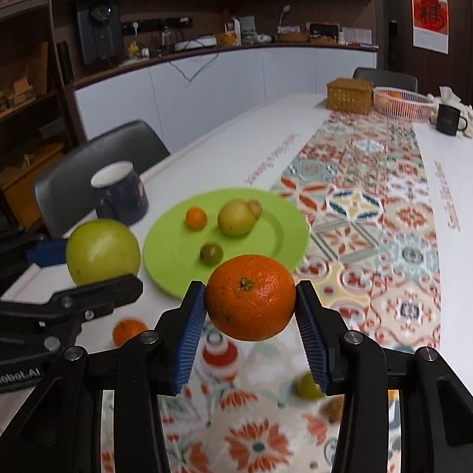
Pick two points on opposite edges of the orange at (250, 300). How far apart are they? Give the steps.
True size ≈ 4.0 cm
Opposite edges: (250, 254), (250, 341)
Size in the image = 341 − 254 = 87 px
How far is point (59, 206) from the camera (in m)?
0.430
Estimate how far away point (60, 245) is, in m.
0.143
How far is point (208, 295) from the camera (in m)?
0.113
